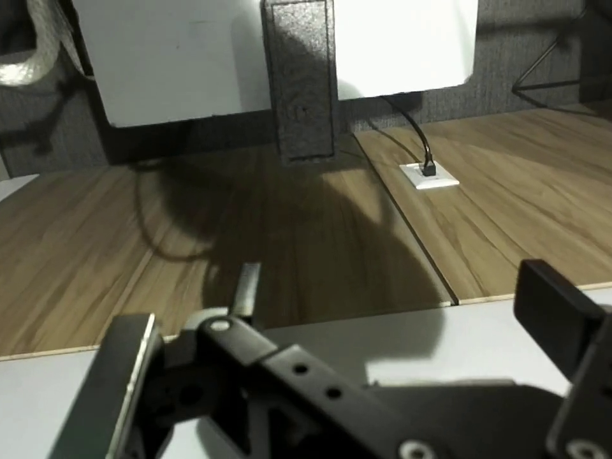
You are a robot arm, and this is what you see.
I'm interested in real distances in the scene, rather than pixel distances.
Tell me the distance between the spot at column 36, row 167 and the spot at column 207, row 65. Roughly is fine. 123 cm
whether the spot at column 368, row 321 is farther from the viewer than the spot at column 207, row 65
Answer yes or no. yes
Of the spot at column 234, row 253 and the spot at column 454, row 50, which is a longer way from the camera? the spot at column 234, row 253
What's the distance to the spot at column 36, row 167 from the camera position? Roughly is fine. 136 cm
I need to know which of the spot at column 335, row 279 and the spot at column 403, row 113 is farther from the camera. the spot at column 403, row 113
